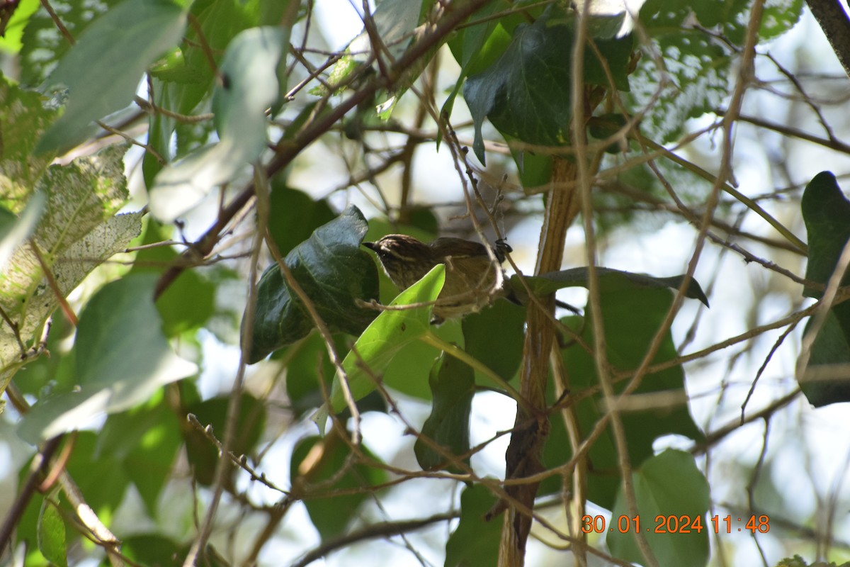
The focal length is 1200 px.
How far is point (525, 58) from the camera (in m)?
0.574
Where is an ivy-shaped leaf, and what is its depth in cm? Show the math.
Pixel: (624, 355)
Opposite edges: (598, 503), (639, 281)
Size in the image = sqrt((639 - 598)^2 + (503 - 281)^2) = 226 px
Physical size ≈ 12.8 cm
Depth = focal length * physical size / size in the image = 1200 * 12.8 / 226 = 68.0 cm
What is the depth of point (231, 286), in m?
0.828
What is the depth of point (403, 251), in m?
0.868
